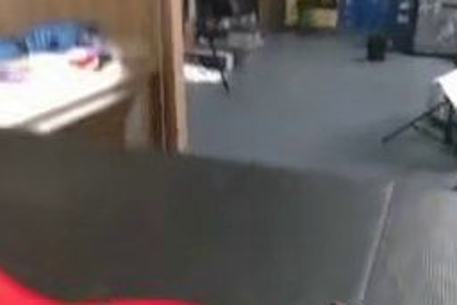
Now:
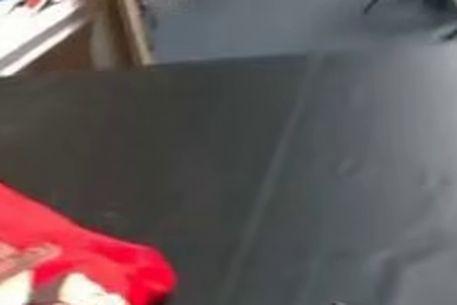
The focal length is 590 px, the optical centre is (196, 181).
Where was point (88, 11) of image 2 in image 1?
[132, 85]
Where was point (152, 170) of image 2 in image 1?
[212, 279]
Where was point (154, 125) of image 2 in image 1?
[213, 226]
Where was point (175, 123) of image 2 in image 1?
[237, 229]
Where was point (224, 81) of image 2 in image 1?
[288, 192]
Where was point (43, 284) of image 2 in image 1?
out of view
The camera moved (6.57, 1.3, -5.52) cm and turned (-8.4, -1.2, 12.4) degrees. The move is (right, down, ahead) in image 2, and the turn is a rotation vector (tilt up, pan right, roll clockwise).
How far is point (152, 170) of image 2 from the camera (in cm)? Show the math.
Match in image 1: (212, 279)
Lens distortion: small
Corrected for the turn = (212, 279) rotated by (8.4, 1.2, -12.4) degrees = (235, 185)
Shift in x = 235 − 152 = 83 px
Pixels from centre = 235 − 196 = 39 px
Depth = (focal length × move right − pixels from centre × move ahead) ÷ shift = (590 × 6.57 − 39 × (-5.52)) ÷ 83 = (3876.3 − (-215.28)) ÷ 83 = 4091.58 ÷ 83 = 49.3 cm
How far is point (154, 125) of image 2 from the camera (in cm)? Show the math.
Match in image 1: (213, 226)
Lens distortion: small
Corrected for the turn = (213, 226) rotated by (8.4, 1.2, -12.4) degrees = (225, 134)
Shift in x = 225 − 154 = 71 px
Pixels from centre = 225 − 196 = 29 px
Depth = (focal length × move right − pixels from centre × move ahead) ÷ shift = (590 × 6.57 − 29 × (-5.52)) ÷ 71 = (3876.3 − (-160.08)) ÷ 71 = 4036.38 ÷ 71 = 56.9 cm
